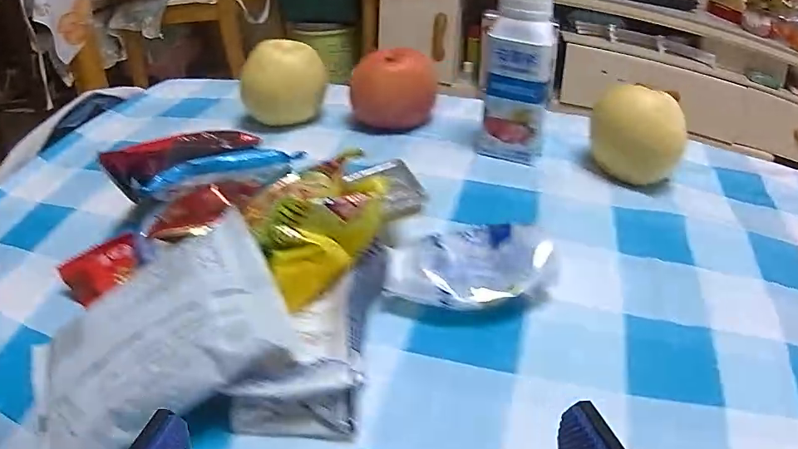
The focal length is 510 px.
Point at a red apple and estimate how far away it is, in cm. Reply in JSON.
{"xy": [396, 82], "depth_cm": 39.7}
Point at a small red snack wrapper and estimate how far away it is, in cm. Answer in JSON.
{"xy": [132, 165], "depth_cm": 29.9}
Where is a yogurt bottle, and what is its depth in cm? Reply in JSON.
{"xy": [515, 48], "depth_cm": 32.9}
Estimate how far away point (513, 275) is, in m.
0.253
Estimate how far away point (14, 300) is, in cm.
27.4
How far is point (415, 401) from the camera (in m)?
0.221
